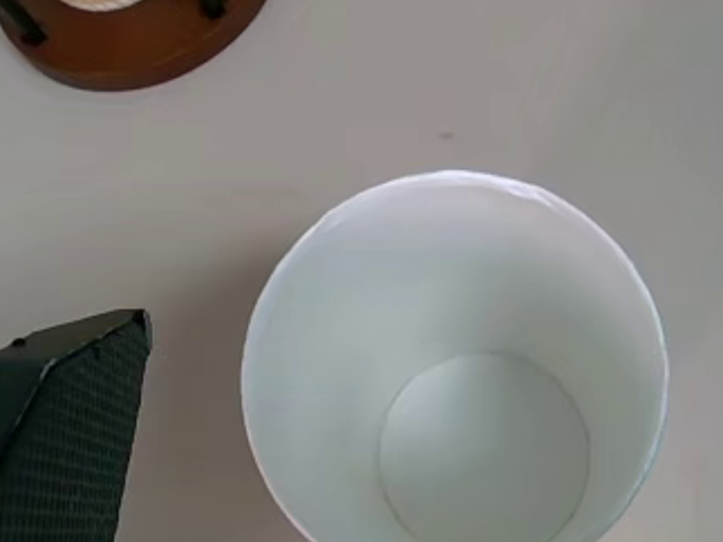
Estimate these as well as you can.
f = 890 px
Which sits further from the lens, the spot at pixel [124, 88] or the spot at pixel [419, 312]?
The spot at pixel [124, 88].
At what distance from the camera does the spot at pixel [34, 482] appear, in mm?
Approximately 70 mm.
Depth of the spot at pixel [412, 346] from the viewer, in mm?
Approximately 216 mm.
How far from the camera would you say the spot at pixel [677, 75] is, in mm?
Approximately 264 mm.
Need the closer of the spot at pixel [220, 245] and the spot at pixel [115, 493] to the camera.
The spot at pixel [115, 493].
